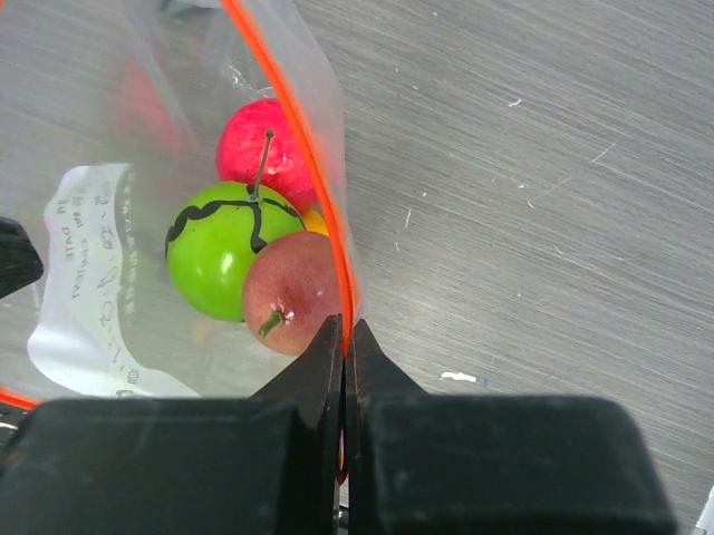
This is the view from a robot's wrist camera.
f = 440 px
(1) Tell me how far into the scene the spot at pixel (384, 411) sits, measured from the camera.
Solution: 0.036 meters
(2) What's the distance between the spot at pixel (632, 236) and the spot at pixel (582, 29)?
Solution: 0.187 meters
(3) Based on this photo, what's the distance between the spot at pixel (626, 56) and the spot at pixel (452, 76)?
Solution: 0.156 meters
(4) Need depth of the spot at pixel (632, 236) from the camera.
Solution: 0.394 meters
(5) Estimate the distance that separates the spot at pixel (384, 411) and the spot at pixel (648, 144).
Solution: 0.457 meters
